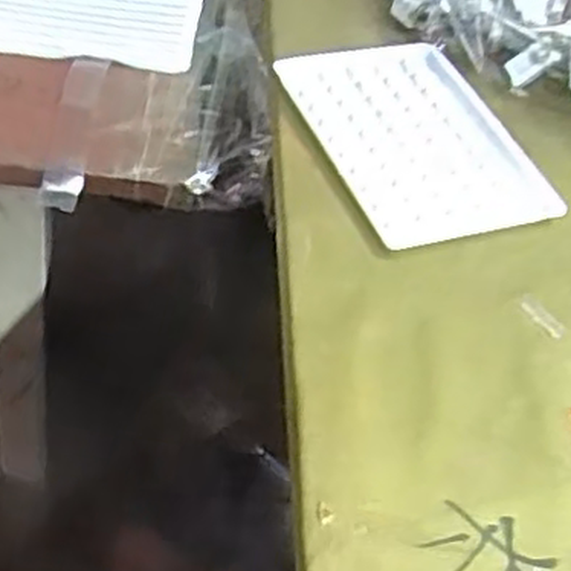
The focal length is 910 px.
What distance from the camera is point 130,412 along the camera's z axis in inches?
41.40

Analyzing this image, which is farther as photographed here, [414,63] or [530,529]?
[414,63]

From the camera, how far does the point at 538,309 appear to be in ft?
1.267

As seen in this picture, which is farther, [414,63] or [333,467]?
[414,63]

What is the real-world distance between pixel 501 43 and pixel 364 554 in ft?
0.944

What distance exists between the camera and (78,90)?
495 millimetres

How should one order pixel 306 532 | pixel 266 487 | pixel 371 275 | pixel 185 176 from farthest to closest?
pixel 266 487 > pixel 185 176 > pixel 371 275 > pixel 306 532

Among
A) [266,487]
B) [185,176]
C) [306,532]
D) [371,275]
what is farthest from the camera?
[266,487]

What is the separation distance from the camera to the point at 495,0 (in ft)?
1.456

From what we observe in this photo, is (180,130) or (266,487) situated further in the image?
(266,487)

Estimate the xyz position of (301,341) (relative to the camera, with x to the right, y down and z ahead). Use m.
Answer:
(0.006, 0.022, 0.353)

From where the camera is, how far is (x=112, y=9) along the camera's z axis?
1.601ft

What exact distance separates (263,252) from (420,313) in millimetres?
875

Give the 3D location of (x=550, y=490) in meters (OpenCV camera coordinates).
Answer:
(0.095, 0.074, 0.327)

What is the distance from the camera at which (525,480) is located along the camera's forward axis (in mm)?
329

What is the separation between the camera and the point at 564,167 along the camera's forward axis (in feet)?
1.494

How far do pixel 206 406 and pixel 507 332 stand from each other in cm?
68.3

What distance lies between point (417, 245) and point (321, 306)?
0.208 ft

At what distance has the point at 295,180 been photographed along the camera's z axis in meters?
0.419

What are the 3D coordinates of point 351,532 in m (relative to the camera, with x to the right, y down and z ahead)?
(0.022, 0.083, 0.302)

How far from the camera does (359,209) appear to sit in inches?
15.91

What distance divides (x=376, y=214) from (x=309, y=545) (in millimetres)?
161

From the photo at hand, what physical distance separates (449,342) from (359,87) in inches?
6.41
